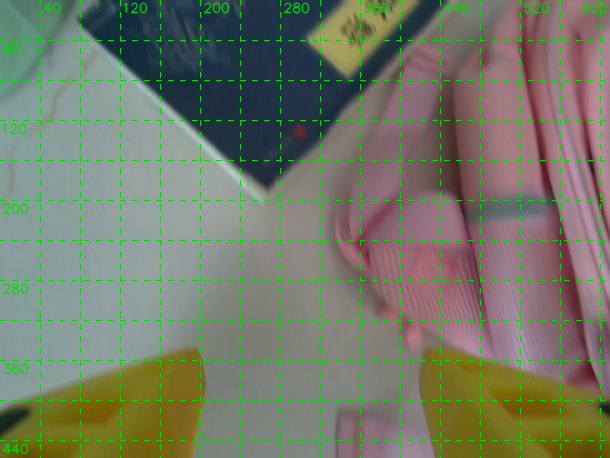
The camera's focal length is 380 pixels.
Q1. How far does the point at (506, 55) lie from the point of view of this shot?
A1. 192 mm

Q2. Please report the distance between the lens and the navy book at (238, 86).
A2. 192 mm

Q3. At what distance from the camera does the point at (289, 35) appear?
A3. 199 mm

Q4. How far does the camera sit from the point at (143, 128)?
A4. 194 mm

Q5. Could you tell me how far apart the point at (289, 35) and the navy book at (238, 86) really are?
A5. 40 mm

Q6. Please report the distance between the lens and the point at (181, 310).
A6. 191 mm

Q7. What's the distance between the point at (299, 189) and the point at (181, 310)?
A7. 89 mm

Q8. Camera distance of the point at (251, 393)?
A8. 195 mm

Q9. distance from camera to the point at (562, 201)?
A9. 181 mm

